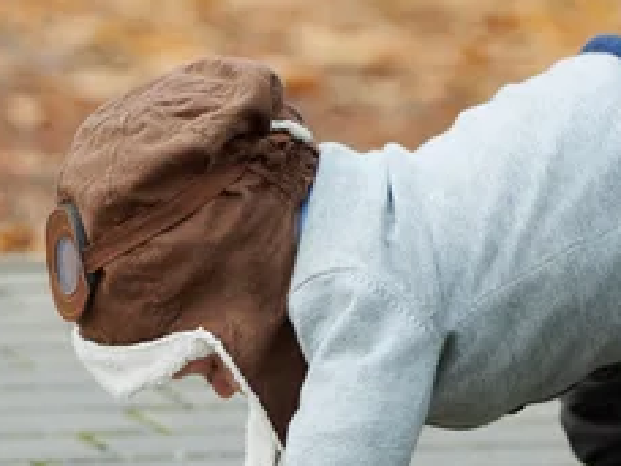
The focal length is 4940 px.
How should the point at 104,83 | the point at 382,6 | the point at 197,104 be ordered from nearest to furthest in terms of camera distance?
1. the point at 197,104
2. the point at 104,83
3. the point at 382,6

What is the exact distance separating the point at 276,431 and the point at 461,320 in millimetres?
360

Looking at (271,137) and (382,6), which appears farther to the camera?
(382,6)

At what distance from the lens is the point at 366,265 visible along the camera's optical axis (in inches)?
254

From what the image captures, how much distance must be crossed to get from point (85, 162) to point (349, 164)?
43 centimetres

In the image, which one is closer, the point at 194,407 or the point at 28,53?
the point at 194,407

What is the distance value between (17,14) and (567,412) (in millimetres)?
10075

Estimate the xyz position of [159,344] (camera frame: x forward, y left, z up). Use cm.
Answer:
(655, 20, -15)

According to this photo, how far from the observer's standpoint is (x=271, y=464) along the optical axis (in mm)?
6919

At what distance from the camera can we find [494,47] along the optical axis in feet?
55.7

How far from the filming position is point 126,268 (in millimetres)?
6451

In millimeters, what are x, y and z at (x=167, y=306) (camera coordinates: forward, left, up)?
(6535, 189, -97)

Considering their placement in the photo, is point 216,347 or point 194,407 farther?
point 194,407

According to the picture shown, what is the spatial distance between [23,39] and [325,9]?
1.87m

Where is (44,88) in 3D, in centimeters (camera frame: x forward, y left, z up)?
(1537, 82, 45)

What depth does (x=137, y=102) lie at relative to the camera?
21.4 feet

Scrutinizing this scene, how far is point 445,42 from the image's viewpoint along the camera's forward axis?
17.2 meters

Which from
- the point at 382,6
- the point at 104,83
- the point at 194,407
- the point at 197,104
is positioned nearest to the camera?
the point at 197,104

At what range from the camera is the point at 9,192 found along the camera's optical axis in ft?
42.7

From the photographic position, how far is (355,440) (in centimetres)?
638

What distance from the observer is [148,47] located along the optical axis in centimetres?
1646

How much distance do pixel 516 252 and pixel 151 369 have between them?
515 mm

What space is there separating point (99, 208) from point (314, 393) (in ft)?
1.22
